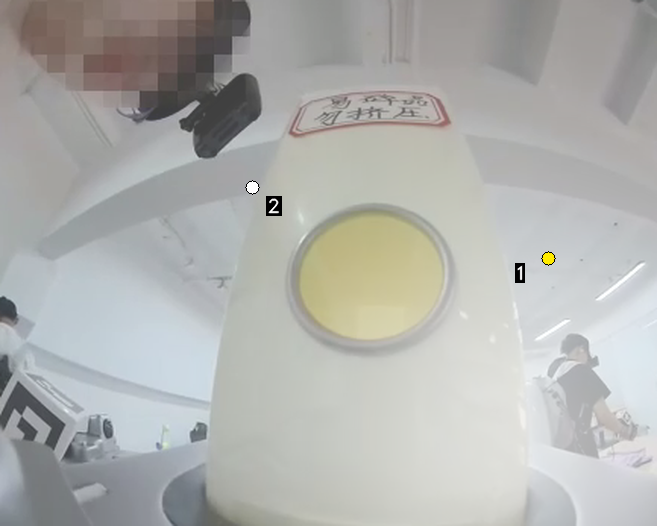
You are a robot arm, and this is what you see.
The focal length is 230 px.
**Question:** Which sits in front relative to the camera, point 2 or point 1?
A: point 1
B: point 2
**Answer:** B

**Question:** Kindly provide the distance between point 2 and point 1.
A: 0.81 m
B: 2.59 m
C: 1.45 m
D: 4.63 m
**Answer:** D

